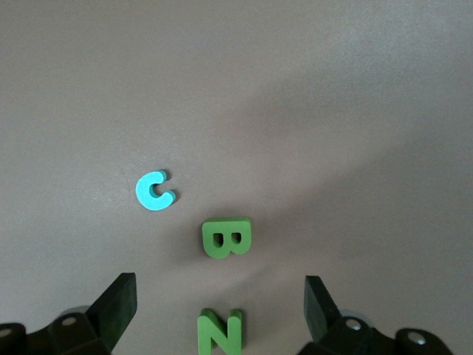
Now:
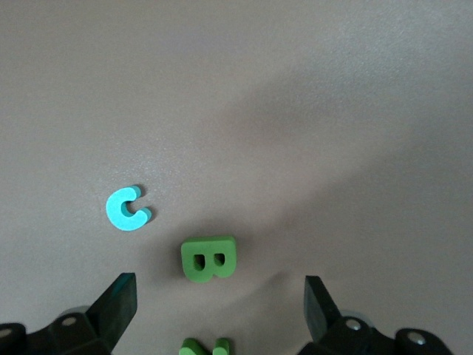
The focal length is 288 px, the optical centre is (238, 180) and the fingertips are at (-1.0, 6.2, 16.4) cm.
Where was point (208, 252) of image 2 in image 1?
[226, 231]
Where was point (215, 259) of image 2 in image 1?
[232, 238]
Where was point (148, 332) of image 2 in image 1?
[170, 302]
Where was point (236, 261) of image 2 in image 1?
[251, 240]
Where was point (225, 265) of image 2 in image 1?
[241, 243]
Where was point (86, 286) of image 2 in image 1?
[115, 260]
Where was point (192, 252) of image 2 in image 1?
[212, 231]
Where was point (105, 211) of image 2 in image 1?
[134, 193]
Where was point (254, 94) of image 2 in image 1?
[271, 90]
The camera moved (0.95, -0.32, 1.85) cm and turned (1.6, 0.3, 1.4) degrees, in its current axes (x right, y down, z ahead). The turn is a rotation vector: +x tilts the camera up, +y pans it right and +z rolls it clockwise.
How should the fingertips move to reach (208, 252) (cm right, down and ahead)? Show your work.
In image 1: (226, 231)
Lens distortion: small
Without the rotation = (226, 231) rotated by (-1.6, -0.3, -1.4) degrees = (226, 240)
Disparity in x = 226 - 208 = 18 px
Pixels from centre = 226 - 238 = -12 px
Depth = (focal length * move right - pixels from centre * move ahead) / disparity = (288 * 0.95 - (-12) * 1.85) / 18 = (273.6 - (-22.2)) / 18 = 295.8 / 18 = 16.4 cm
Right of the camera = (x - centre x) * depth / focal length = (208 - 238) * 16.4 / 288 = -1.7 cm
Down from the camera = (y - centre y) * depth / focal length = (252 - 180) * 16.4 / 288 = 4.1 cm
From the fingertips = (right, down, depth) - fingertips = (-1.7, 4.1, 16.4) - (-1.0, 6.2, 16.4) = (-0.7, -2.1, 0.0) cm
Would the fingertips close on that exact spot? no
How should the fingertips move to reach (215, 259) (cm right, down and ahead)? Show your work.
In image 1: (232, 238)
Lens distortion: small
Without the rotation = (232, 238) rotated by (-1.6, -0.3, -1.4) degrees = (232, 247)
Disparity in x = 232 - 215 = 17 px
Pixels from centre = 232 - 238 = -6 px
Depth = (focal length * move right - pixels from centre * move ahead) / disparity = (288 * 0.95 - (-6) * 1.85) / 17 = (273.6 - (-11.1)) / 17 = 284.7 / 17 = 16.7 cm
Right of the camera = (x - centre x) * depth / focal length = (215 - 238) * 16.7 / 288 = -1.3 cm
Down from the camera = (y - centre y) * depth / focal length = (259 - 180) * 16.7 / 288 = 4.6 cm
From the fingertips = (right, down, depth) - fingertips = (-1.3, 4.6, 16.7) - (-1.0, 6.2, 16.4) = (-0.3, -1.6, 0.3) cm
Would the fingertips close on that exact spot? maybe
